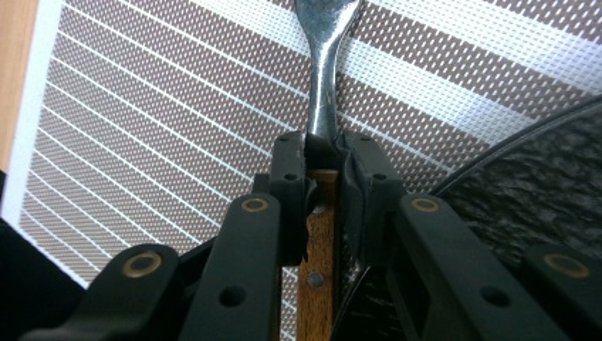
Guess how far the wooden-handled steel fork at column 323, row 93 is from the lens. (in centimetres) 9.6
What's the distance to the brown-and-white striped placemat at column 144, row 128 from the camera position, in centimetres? 13.5
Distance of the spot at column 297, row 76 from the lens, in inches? 4.2
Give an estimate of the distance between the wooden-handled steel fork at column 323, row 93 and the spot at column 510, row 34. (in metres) 0.054
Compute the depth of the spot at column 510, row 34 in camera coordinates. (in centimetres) 8.5
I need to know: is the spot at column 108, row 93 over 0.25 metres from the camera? No.
